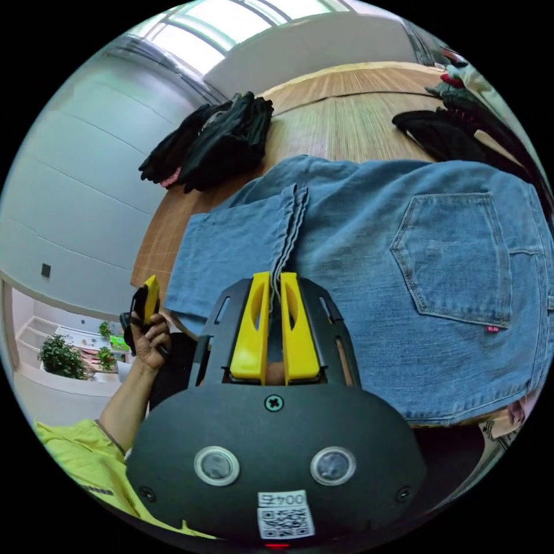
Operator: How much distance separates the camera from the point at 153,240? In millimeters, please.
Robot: 738 millimeters
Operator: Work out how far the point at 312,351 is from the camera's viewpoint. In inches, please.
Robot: 2.7 inches
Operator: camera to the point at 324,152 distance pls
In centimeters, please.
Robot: 27.7 centimeters
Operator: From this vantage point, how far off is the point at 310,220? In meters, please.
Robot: 0.216 meters
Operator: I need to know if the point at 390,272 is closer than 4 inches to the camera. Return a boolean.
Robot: False
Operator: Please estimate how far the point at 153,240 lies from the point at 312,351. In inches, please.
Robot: 40.4 inches
